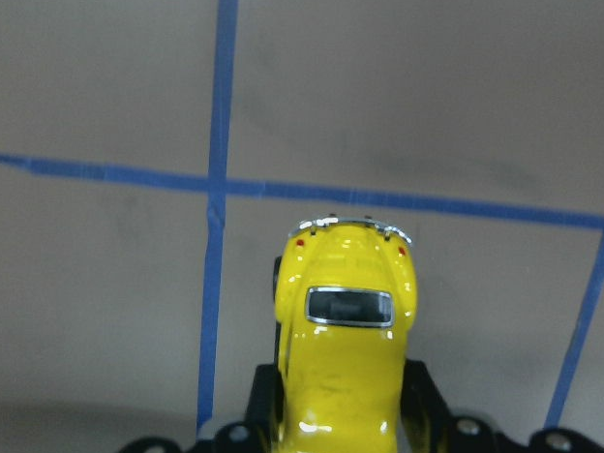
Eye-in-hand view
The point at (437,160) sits 26 centimeters from the camera.
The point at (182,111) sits 24 centimeters from the camera.
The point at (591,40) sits 24 centimeters from the camera.
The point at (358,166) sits 25 centimeters from the camera.
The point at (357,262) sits 14 centimeters from the camera.
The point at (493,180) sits 26 centimeters from the camera.
